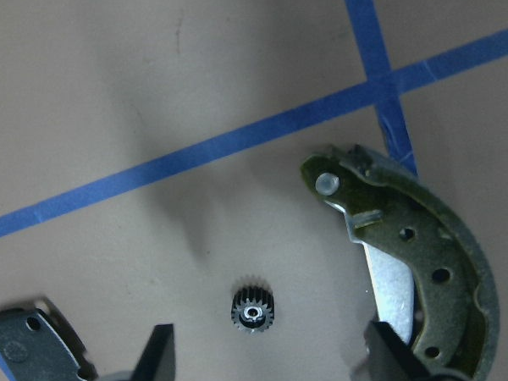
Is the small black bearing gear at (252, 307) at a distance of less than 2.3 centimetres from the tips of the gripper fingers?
No.

